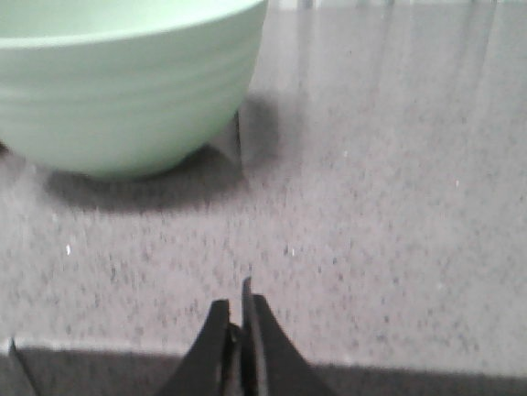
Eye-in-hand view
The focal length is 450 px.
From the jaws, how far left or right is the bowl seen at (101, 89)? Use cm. left 6.2 cm
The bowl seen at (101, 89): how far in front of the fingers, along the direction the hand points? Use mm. roughly 111 mm
